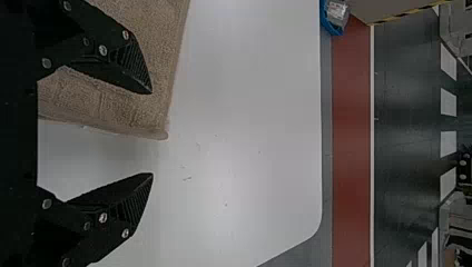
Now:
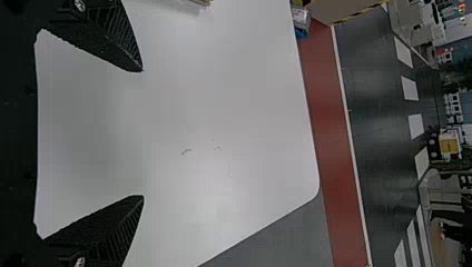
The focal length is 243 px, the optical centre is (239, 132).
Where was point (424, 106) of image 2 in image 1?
[461, 123]
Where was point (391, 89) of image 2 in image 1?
[426, 101]
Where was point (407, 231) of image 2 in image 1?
[419, 253]
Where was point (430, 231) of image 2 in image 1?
[443, 257]
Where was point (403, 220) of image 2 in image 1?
[416, 242]
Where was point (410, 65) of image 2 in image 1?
[453, 76]
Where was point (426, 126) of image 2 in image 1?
[460, 145]
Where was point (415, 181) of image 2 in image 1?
[437, 202]
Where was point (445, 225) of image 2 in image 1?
[462, 253]
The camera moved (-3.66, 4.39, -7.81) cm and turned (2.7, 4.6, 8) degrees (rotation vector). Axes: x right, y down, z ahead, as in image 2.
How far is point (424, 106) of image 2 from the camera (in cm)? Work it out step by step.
Same point in image 1: (461, 123)
Lens distortion: small
Corrected for the turn = (461, 123) rotated by (-2.7, -4.6, -8) degrees = (425, 107)
Parallax in x = 425 - 424 = 1 px, too small to triangulate
Depth by eye ≈ 744.5 cm
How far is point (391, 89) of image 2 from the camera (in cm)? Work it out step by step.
Same point in image 1: (426, 101)
Lens distortion: small
Corrected for the turn = (426, 101) rotated by (-2.7, -4.6, -8) degrees = (391, 91)
Parallax in y = 91 - 89 = 2 px, too small to triangulate
Depth by eye ≈ 462.6 cm
